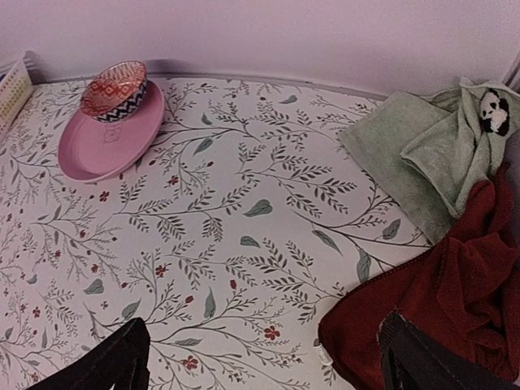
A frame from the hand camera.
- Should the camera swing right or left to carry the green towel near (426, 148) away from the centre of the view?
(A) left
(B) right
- A
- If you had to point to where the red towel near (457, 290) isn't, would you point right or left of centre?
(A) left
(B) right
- A
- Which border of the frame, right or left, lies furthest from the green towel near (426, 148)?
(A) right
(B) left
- B
